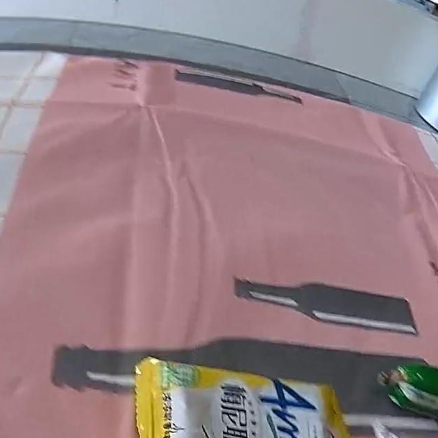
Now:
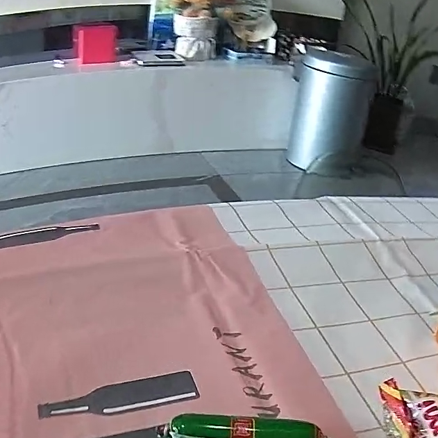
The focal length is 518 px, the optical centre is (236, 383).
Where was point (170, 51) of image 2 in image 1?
out of view
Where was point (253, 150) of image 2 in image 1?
[386, 89]
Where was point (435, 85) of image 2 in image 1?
out of view
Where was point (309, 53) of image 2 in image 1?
out of view
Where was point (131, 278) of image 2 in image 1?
[342, 170]
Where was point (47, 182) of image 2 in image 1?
[173, 47]
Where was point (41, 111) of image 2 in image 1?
out of view
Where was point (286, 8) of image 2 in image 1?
out of view
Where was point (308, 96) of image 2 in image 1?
out of view
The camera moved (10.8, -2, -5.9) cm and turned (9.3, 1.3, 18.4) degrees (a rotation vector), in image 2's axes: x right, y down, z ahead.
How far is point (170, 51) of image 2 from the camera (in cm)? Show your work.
Match in image 1: out of view, so can't triangulate
Depth by eye ≈ 150.9 cm
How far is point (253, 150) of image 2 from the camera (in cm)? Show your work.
Match in image 1: (386, 89)
Lens distortion: too large to triangulate
Depth by eye ≈ 171.3 cm
